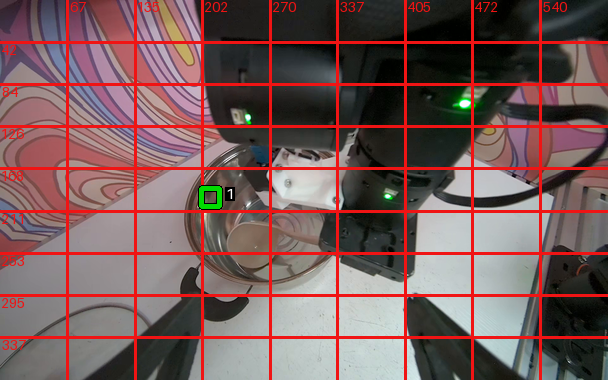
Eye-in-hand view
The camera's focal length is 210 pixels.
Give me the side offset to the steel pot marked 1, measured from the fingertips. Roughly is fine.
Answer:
163 mm left
